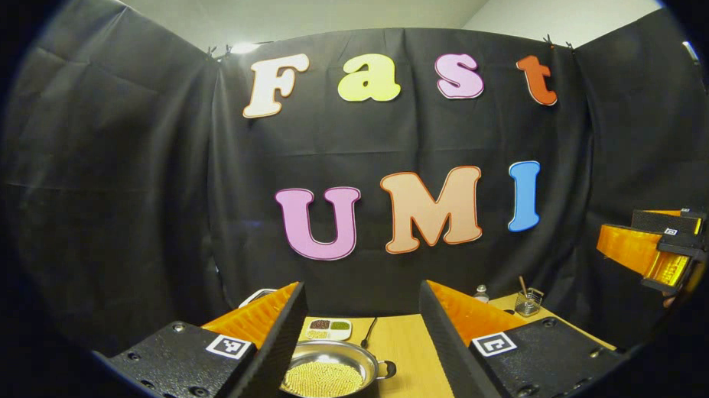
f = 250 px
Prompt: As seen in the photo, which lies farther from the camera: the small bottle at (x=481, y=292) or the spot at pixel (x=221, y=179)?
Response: The spot at pixel (x=221, y=179)

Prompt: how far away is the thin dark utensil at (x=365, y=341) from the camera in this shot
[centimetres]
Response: About 70.0 cm

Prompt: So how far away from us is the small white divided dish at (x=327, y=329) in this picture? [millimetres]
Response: About 782 mm

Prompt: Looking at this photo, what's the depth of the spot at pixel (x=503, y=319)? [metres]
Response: About 0.088 m

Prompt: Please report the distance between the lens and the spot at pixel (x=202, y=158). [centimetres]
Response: About 86.7 cm

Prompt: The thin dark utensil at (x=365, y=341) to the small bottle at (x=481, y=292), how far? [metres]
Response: About 0.421 m

